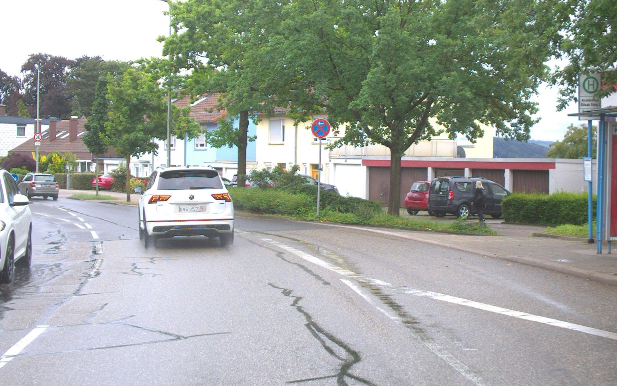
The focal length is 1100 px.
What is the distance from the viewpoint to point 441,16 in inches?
1391

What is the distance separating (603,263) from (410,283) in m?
3.44

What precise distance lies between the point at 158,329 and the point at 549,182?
3686cm

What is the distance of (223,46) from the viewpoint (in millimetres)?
41306

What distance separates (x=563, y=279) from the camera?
15031 millimetres

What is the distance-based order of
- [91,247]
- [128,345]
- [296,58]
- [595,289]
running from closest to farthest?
[128,345] < [595,289] < [91,247] < [296,58]

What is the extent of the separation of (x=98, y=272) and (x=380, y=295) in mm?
5807

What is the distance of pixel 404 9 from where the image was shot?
34583 mm

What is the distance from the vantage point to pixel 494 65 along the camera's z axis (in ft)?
107

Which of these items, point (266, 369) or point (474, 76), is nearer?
point (266, 369)

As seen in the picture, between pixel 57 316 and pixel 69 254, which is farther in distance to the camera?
pixel 69 254

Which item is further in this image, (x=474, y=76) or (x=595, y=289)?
(x=474, y=76)

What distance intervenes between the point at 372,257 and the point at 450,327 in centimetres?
836

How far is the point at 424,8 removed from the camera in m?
32.5

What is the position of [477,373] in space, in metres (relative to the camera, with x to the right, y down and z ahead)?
(1.31, 1.40, 8.41)

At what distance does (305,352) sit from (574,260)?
8885 mm

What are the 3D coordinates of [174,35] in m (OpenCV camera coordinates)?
(-5.55, -6.40, 46.37)

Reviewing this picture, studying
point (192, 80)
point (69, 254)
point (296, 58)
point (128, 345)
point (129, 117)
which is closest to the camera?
point (128, 345)

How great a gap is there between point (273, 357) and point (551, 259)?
29.3ft

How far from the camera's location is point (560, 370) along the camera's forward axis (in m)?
8.36

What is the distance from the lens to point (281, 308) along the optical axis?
12472 mm

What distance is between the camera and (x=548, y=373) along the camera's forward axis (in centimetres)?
842

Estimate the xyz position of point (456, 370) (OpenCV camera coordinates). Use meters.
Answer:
(1.17, 1.40, 8.57)
